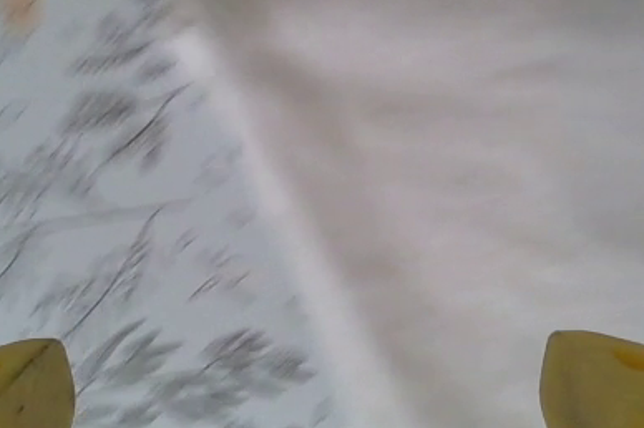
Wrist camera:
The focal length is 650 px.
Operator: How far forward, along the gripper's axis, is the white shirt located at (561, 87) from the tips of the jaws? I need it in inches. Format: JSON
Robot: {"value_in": 4.7}
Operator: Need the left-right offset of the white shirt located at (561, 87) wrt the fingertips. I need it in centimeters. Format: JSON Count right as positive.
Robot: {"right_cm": 8.2}
